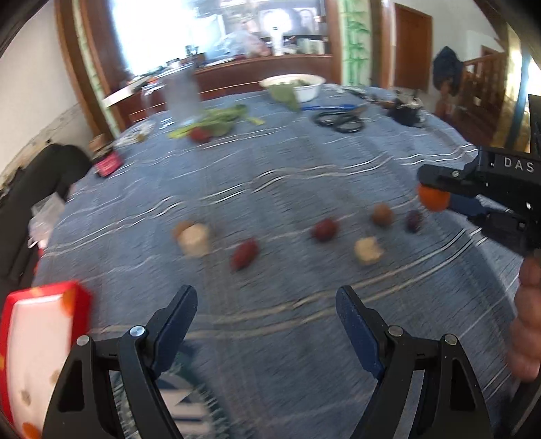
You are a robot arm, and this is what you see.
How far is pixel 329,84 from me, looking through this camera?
Roughly 20.6 inches.

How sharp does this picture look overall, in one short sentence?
It is rather soft and blurry.

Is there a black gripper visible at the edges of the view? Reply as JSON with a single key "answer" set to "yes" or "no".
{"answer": "yes"}

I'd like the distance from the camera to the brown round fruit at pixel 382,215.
Roughly 7.3 inches.

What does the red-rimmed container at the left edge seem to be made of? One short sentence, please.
It seems to be made of plastic.

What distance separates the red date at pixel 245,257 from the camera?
Roughly 7.1 inches.

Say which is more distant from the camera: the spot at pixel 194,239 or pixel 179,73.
Pixel 179,73.

